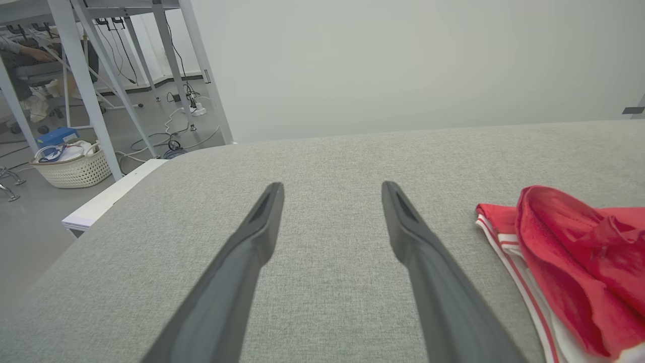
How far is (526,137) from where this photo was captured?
38.7 cm

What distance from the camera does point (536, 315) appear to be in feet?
0.558

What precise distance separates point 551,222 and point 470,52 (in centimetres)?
54.4

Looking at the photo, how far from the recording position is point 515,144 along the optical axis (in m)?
0.361

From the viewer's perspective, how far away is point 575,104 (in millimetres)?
640

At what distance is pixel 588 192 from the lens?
0.846 ft

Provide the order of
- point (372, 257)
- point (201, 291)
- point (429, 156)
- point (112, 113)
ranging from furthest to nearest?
point (112, 113), point (429, 156), point (372, 257), point (201, 291)

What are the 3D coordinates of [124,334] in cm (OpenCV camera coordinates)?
(-16.2, 13.3, 19.1)

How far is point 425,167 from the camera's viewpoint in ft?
1.076

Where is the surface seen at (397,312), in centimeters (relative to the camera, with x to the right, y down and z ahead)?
(5.7, 10.8, 18.4)

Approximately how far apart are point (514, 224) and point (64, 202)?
161.3 centimetres

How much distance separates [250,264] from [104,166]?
57.71 inches

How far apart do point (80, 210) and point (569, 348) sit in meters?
1.001

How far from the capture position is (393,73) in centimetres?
62.3

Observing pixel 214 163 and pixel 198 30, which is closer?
pixel 214 163

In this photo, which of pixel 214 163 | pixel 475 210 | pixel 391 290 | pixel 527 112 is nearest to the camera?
pixel 391 290

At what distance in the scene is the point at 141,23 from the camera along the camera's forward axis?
2.335m

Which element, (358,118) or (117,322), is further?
(358,118)

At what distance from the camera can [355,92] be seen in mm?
654

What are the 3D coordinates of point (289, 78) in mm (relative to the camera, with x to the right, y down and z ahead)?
(-86, -246, 644)

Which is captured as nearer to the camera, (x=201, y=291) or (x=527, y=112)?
(x=201, y=291)

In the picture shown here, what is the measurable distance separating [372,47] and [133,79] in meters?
2.859

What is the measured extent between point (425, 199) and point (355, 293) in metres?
0.136
